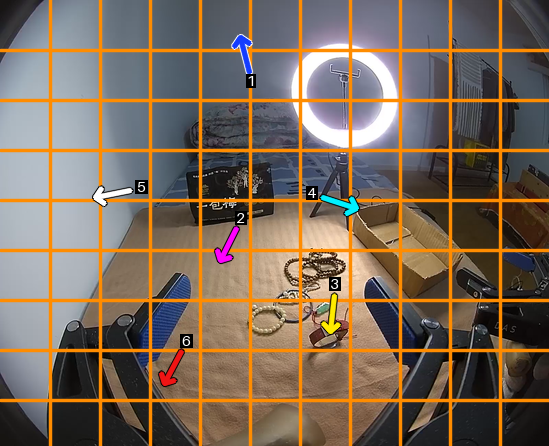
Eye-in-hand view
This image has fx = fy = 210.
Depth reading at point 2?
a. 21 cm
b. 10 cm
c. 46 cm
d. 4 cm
c
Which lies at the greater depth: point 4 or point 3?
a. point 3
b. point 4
b
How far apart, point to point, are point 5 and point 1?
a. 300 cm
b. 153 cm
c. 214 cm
b
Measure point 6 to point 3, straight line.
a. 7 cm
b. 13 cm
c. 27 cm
c
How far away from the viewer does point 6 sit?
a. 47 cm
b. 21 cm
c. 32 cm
b
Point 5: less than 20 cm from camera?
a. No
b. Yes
a
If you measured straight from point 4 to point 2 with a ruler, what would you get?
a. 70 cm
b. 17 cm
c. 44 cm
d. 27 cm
c
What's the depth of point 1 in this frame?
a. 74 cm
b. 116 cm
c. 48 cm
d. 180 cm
b
